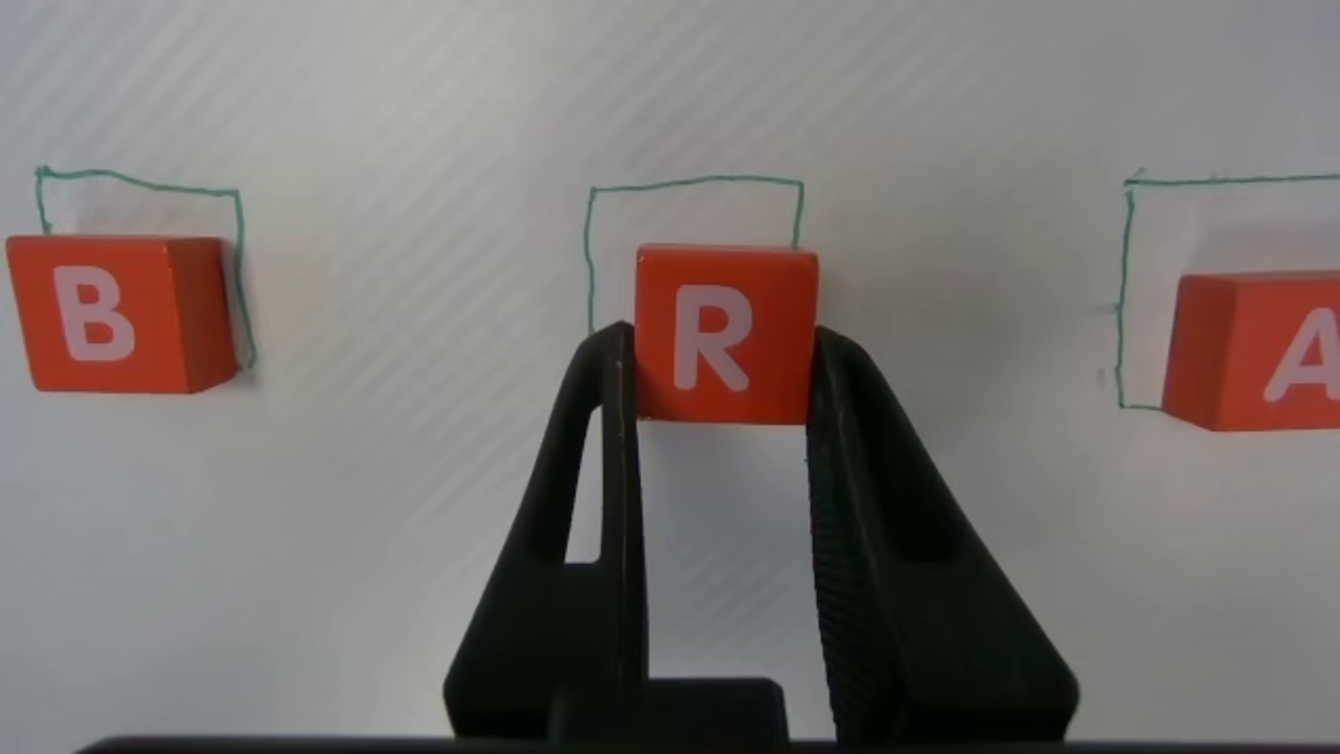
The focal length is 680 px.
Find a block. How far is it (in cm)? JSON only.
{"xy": [1265, 350], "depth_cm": 12.5}
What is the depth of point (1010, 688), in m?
0.06
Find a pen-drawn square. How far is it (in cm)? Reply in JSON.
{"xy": [696, 220], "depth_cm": 13.3}
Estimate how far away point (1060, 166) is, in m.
0.13
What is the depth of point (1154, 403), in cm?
14.2
